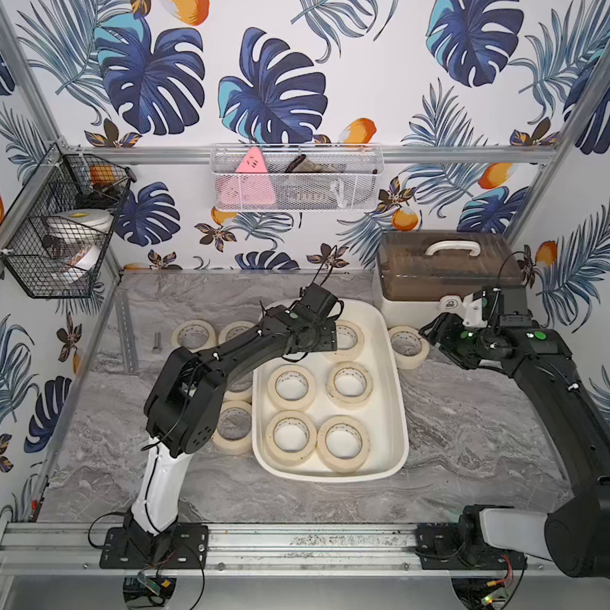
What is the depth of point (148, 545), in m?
0.64
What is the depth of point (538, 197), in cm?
102.3
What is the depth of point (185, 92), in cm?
85.4
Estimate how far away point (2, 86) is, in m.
0.78
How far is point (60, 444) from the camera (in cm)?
91.5
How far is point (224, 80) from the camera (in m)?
0.83
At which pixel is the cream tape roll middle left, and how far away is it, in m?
(291, 386), 0.973 m
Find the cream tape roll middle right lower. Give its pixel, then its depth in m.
(349, 385), 0.975 m
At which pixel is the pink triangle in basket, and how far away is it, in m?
(251, 185), 0.899 m
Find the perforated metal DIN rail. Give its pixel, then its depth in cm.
(122, 299), 117.7 cm
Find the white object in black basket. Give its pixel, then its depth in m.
(73, 246), 0.848 m
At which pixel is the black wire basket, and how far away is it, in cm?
(55, 232), 81.9 cm
